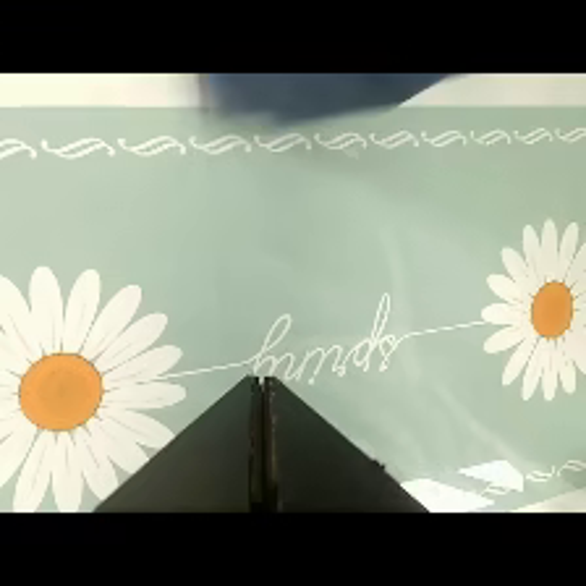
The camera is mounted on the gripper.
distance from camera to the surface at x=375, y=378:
371 millimetres
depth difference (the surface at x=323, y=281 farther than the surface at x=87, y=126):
57 millimetres
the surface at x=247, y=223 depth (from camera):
329 millimetres
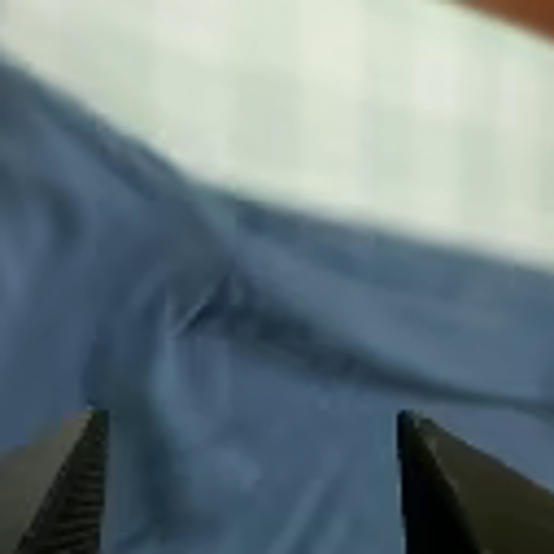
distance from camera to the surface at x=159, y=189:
377 millimetres
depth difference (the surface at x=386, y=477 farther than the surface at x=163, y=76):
92 millimetres
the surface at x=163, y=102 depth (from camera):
376 millimetres
